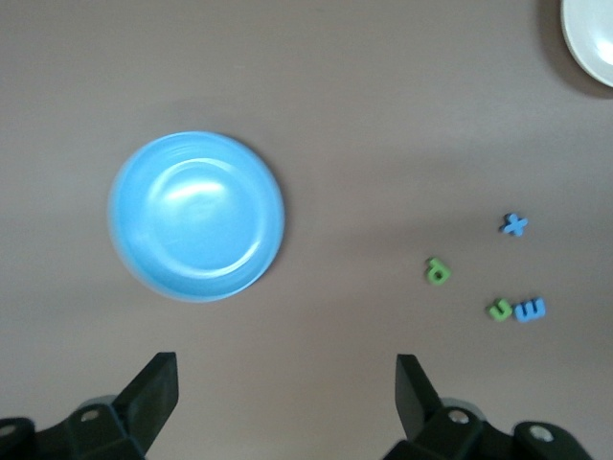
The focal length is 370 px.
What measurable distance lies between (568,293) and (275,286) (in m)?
0.383

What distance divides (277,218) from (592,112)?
1.305 feet

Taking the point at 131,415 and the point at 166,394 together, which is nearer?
the point at 131,415

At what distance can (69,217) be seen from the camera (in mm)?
454

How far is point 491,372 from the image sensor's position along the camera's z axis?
0.498m

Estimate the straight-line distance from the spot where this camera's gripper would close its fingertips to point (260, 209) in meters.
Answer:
0.304

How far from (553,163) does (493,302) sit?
18.8 centimetres

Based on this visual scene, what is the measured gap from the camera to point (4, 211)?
17.76 inches

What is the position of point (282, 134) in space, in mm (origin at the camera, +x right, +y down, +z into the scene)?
(-33, -118, 441)

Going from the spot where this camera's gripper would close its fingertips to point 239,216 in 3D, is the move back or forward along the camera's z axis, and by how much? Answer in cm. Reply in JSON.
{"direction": "forward", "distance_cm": 28.9}

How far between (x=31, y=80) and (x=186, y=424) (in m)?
0.470

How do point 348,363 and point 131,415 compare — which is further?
point 348,363

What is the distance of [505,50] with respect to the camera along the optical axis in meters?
0.428

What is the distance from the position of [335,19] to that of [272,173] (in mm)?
189

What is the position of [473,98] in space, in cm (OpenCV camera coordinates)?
(19.4, -16.1, 43.7)

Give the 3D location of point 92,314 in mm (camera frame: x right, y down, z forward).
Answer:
(-281, 104, 476)

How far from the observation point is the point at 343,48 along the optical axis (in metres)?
0.425

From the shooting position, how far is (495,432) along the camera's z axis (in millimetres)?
106

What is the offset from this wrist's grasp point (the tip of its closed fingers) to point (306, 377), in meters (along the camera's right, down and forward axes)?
(0.006, 0.128, 0.330)

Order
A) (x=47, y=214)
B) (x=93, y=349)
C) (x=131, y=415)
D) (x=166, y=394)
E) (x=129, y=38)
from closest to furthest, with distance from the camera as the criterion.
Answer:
(x=131, y=415), (x=166, y=394), (x=129, y=38), (x=47, y=214), (x=93, y=349)

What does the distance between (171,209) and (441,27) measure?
1.249 ft

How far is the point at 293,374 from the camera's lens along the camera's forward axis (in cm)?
49.4

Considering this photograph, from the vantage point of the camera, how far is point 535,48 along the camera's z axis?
42.8 cm

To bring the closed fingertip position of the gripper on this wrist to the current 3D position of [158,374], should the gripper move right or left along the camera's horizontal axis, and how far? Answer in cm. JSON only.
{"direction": "left", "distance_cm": 4.3}

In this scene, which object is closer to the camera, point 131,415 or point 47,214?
point 131,415

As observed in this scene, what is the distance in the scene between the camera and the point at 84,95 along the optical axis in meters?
0.430

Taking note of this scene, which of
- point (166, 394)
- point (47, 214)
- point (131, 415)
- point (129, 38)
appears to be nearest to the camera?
point (131, 415)
